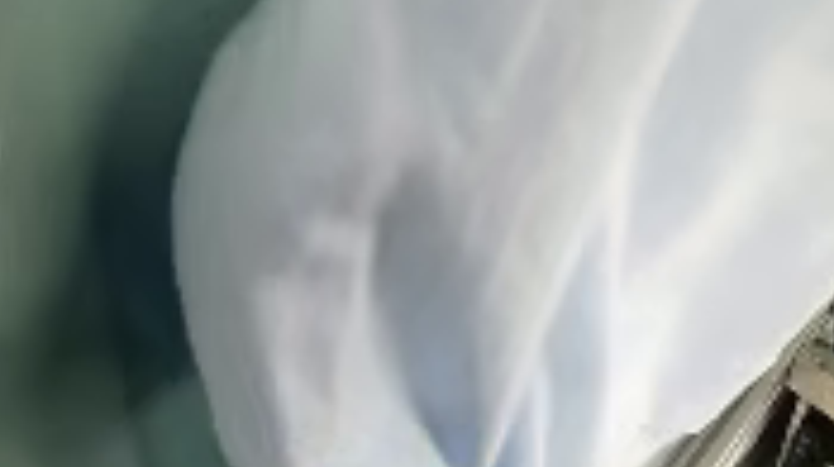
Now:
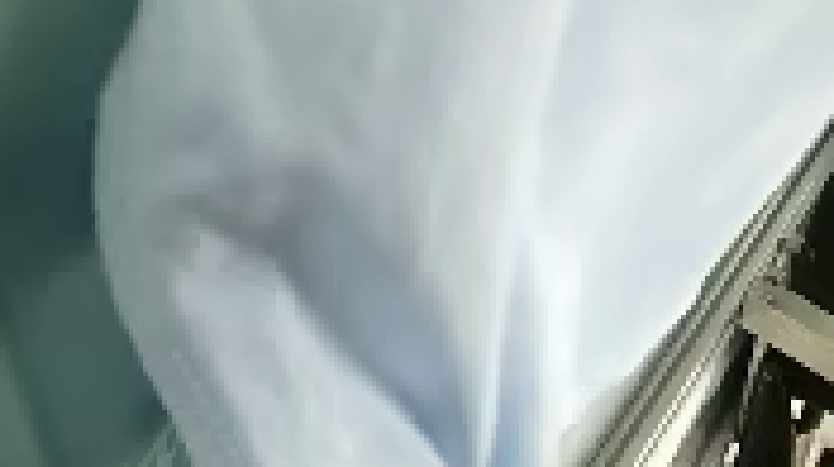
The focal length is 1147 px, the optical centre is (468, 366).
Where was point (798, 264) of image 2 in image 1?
out of view
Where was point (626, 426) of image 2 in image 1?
out of view
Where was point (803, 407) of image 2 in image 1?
out of view
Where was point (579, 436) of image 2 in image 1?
out of view
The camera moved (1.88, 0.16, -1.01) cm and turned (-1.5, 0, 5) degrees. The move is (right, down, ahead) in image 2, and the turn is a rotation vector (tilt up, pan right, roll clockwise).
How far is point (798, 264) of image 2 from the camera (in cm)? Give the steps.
Match in image 1: out of view, so can't triangulate
Estimated depth ≈ 57.9 cm
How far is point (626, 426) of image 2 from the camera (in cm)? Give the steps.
Match in image 1: out of view, so can't triangulate
Estimated depth ≈ 45.3 cm
